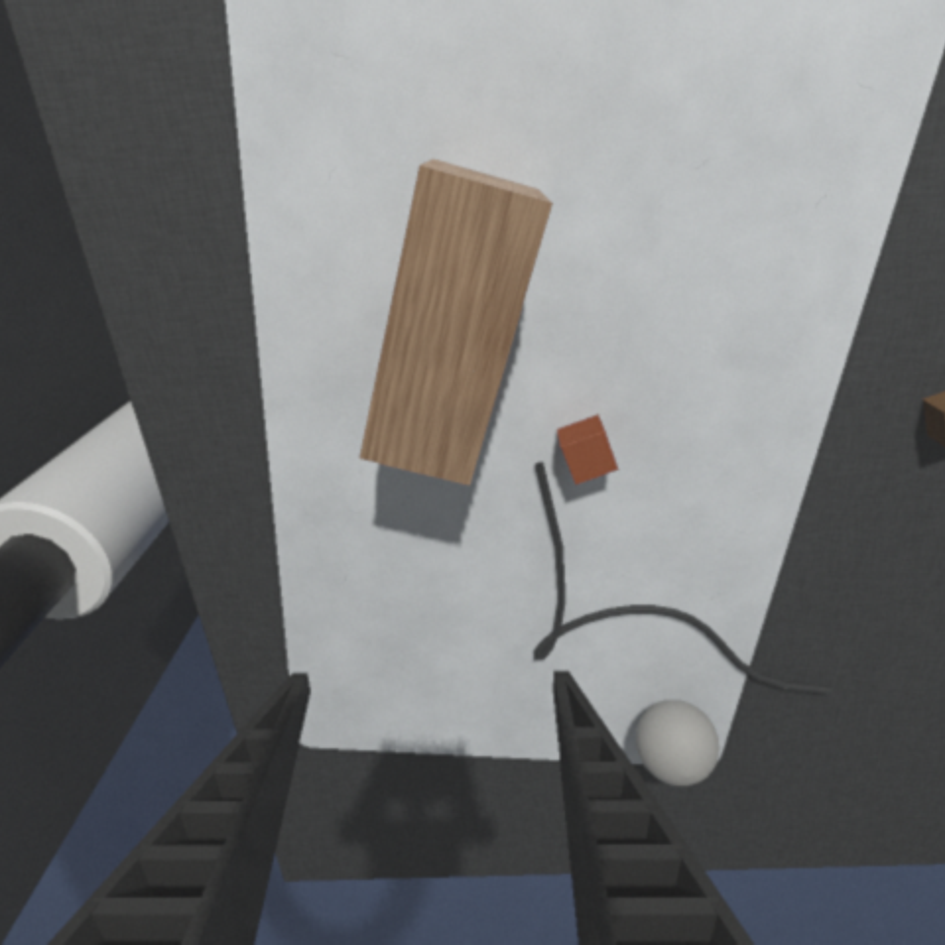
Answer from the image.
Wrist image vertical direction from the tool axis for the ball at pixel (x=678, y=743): down
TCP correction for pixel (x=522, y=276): right 0.026 metres, up 0.029 metres
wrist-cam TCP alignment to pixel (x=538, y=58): right 0.036 metres, up 0.111 metres
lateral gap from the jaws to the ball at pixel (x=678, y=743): right 0.144 metres
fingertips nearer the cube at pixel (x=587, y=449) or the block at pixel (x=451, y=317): the block
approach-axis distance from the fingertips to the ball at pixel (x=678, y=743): 0.222 metres
